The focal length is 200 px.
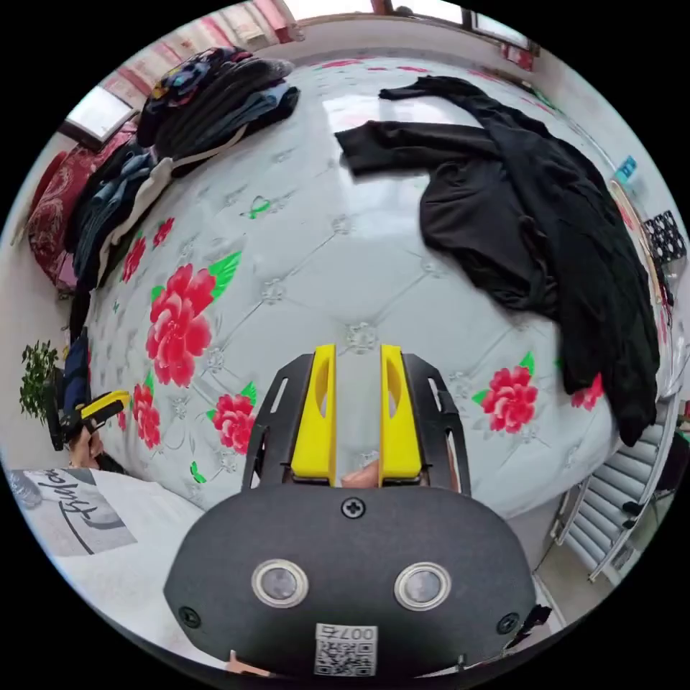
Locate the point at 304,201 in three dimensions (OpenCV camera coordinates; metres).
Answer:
(-0.062, -0.222, 0.246)

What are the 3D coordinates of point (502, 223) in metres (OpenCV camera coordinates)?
(0.224, -0.184, 0.200)

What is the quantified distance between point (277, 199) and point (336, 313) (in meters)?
0.21

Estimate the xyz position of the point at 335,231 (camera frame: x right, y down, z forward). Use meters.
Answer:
(-0.014, -0.158, 0.237)

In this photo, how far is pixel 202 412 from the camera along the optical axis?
0.809ft

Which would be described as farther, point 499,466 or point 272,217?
point 272,217

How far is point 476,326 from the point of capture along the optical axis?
0.693 feet

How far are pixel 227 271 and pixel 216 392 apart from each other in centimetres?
17.7

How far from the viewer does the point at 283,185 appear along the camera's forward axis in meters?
0.25

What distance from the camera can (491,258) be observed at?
0.20 m

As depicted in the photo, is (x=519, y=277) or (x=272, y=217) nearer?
(x=519, y=277)

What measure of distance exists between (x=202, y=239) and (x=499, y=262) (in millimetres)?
460

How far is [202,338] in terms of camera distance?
0.828ft

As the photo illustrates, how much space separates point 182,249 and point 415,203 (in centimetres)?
40.6

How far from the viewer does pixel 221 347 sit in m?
0.25

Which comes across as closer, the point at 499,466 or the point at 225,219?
the point at 499,466

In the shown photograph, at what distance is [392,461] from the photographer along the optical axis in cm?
6.1

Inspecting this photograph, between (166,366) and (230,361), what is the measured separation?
15.1 cm

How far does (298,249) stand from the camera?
243mm

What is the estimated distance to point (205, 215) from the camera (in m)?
0.27
